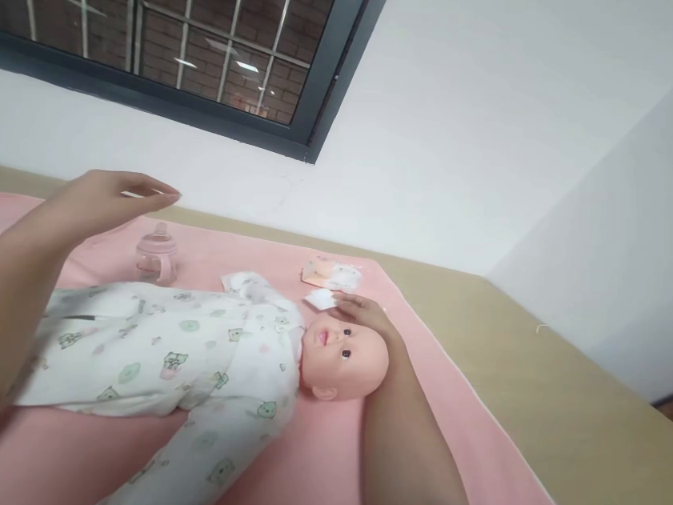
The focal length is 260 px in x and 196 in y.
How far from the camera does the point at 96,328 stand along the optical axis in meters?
0.257

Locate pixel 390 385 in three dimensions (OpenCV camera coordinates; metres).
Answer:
(0.065, 0.213, 0.322)

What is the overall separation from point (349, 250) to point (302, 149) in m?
0.432

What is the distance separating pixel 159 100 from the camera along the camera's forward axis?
0.621 meters

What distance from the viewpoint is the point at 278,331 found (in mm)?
291

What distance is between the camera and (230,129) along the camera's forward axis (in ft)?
2.183

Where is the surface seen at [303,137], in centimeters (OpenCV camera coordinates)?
(-8.8, -41.3, 69.3)

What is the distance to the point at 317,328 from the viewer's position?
305mm

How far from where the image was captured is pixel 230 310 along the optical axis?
0.979 feet

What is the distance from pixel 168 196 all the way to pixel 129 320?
0.571ft

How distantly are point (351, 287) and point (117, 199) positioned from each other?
432 mm

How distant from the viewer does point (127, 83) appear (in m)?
0.606

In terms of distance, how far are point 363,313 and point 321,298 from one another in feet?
0.310

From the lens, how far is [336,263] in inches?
23.34

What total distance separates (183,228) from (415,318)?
24.25 inches

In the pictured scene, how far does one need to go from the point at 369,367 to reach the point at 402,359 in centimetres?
8.6

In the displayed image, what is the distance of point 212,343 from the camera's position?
0.860ft

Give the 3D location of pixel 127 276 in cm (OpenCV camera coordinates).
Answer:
(-32.4, 5.0, 41.0)
